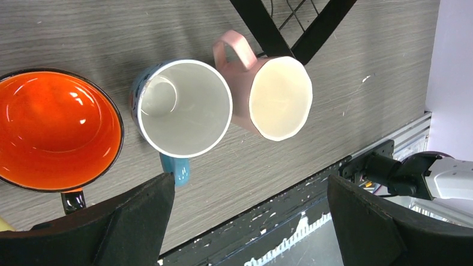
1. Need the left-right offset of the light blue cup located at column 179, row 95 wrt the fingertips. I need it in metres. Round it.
left by 0.08
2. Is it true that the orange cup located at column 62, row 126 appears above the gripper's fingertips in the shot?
yes
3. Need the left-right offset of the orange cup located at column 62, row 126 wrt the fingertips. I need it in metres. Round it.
left by 0.18
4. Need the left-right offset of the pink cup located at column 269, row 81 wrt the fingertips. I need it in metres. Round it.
right by 0.02
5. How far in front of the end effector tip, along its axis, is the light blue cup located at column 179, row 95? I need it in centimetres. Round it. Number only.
16
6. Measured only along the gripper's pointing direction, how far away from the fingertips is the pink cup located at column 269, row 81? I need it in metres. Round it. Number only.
0.14
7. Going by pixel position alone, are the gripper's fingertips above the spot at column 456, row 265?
yes
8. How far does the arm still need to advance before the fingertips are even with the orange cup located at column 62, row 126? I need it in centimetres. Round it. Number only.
9
